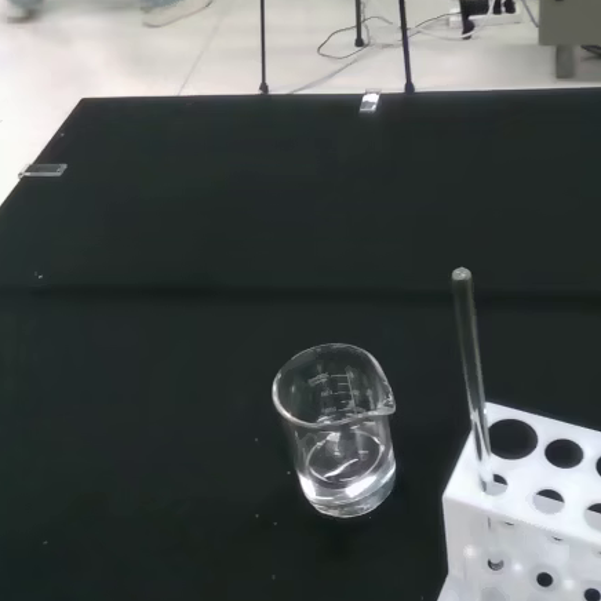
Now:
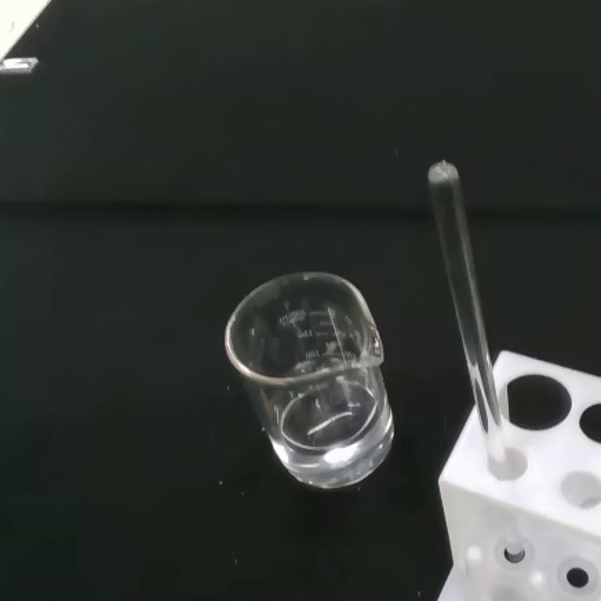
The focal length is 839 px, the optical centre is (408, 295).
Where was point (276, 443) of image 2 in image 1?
[304, 479]
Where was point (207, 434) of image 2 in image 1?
[241, 478]
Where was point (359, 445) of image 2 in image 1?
[371, 481]
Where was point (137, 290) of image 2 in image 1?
[172, 362]
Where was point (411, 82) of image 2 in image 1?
[392, 189]
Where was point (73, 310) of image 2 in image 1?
[118, 380]
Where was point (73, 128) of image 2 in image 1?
[104, 226]
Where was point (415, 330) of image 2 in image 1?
[407, 392]
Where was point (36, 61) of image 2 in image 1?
[65, 167]
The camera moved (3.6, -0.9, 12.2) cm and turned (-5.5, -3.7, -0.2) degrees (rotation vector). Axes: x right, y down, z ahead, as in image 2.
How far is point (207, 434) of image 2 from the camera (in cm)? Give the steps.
In image 1: (241, 478)
Lens distortion: small
With the camera's turn undone = (241, 478) rotated by (5.5, 3.7, 0.2) degrees = (298, 393)
Disparity in x = 298 − 207 = 91 px
Pixels from centre = 298 − 408 = -110 px
Depth = (focal length × move right − pixels from centre × move ahead) / disparity = (839 × 3.6 − (-110) × 12.2) / 91 = (3020.4 − (-1342)) / 91 = 4362.4 / 91 = 47.9 cm
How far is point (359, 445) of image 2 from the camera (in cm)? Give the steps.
In image 1: (371, 481)
Lens distortion: small
With the camera's turn undone = (371, 481) rotated by (5.5, 3.7, 0.2) degrees = (425, 398)
Disparity in x = 425 − 359 = 66 px
Pixels from centre = 425 − 408 = 17 px
Depth = (focal length × move right − pixels from centre × move ahead) / disparity = (839 × 3.6 − 17 × 12.2) / 66 = (3020.4 − 207.4) / 66 = 2813 / 66 = 42.6 cm
